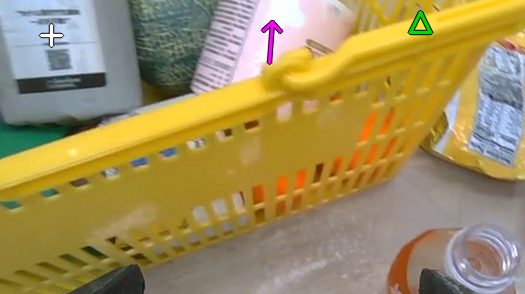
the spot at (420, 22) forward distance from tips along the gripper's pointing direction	12.8 cm
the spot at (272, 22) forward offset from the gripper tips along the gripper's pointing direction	24.4 cm
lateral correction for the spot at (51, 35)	Left
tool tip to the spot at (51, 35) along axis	22.5 cm
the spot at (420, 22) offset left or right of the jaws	Right by 6.3 cm
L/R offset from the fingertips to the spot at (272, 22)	Left by 1.3 cm
